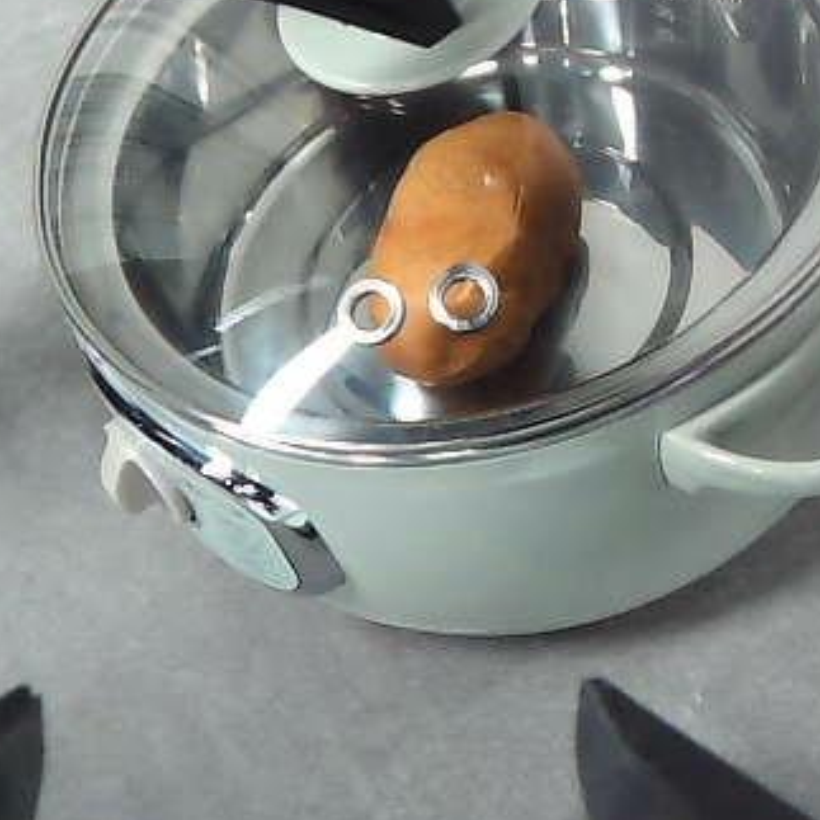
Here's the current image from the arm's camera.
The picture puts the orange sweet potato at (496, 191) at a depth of 33.9 cm.
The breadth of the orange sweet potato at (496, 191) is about 6.2 cm.
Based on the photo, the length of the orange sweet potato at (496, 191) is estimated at 8.9 cm.
